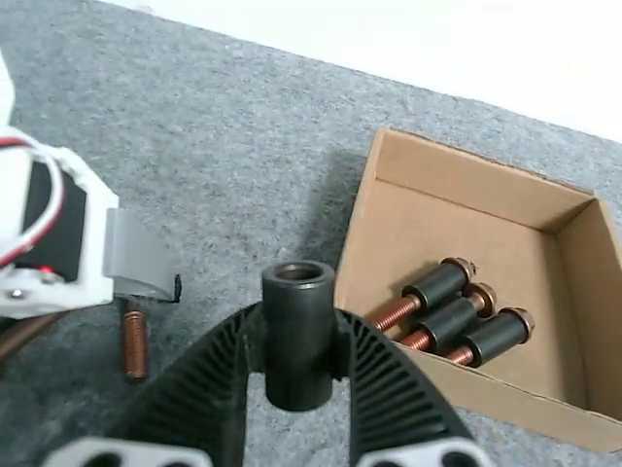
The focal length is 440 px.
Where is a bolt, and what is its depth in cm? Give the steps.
Position in the image: (452, 274)
Endpoints: (416, 283), (432, 305)
Size in pixels = √((432 − 416)² + (305 − 283)²) = 27 px
Physical size ≈ 1.4 cm
Distance from the camera = focal length × physical size ÷ size in pixels = 440 × 1.4 ÷ 27 = 22.8 cm
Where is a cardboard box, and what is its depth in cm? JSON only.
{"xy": [538, 235], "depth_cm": 30.8}
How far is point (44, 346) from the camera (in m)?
0.187
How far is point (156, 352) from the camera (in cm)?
19.6
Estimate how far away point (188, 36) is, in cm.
39.4
